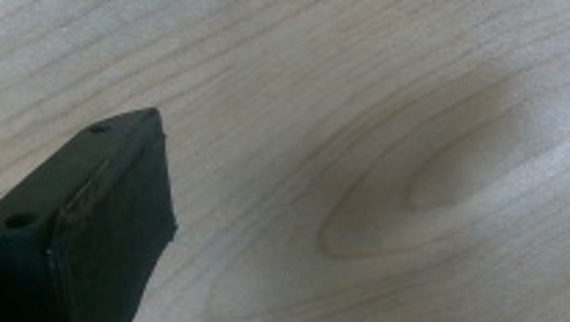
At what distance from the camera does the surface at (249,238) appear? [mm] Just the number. 135
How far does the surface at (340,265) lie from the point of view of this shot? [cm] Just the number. 13.4
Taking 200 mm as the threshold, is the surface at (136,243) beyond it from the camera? no
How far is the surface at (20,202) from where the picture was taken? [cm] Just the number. 7.8
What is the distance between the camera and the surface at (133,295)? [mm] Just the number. 92
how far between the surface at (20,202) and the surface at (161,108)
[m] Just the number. 0.056
